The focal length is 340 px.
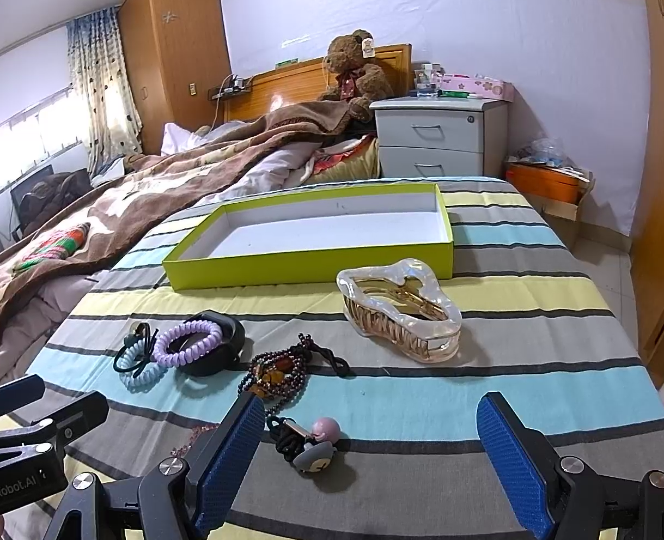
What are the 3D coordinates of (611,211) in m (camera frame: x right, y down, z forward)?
(1.170, -0.296, 1.049)

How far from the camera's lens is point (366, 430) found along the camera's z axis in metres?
0.16

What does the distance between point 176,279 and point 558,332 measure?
33.8 cm

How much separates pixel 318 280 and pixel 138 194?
3.180 feet

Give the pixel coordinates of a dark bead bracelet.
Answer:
(277, 370)

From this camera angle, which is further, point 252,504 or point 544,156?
point 544,156

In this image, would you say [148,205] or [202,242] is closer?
[202,242]

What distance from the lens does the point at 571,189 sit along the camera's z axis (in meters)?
0.98

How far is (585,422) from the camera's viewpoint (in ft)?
0.42

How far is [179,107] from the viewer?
76.49 inches

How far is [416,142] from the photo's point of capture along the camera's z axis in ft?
3.48

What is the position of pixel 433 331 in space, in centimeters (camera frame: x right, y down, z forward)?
(5.6, 3.3, 17.6)

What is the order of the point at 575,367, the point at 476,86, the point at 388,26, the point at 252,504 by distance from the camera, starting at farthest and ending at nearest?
1. the point at 388,26
2. the point at 476,86
3. the point at 575,367
4. the point at 252,504

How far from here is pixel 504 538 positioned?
94mm

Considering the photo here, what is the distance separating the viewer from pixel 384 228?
35.4 centimetres

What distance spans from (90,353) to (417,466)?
1.015 feet

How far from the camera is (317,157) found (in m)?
1.11

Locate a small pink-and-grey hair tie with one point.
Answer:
(310, 443)

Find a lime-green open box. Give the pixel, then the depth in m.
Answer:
(310,258), 0.272 m

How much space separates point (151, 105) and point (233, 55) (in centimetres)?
70.7

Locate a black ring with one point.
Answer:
(190,341)
